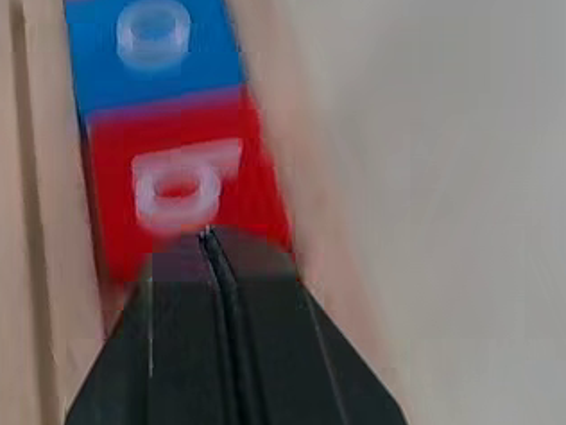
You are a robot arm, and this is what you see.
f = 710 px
The point at [332, 339] is at a depth of 7 cm.
From where the picture was taken, the point at [495, 330] is about 13 cm away.
The point at [285, 296] lies at roughly 7 cm from the camera.
The point at [362, 291] and the point at [158, 332] differ in depth, and the closer of them is the point at [158, 332].
The point at [68, 24] lies at a distance from the point at [158, 332] of about 8 cm.
Of the point at [310, 330] and the point at [68, 24], the one farther from the camera is the point at [68, 24].
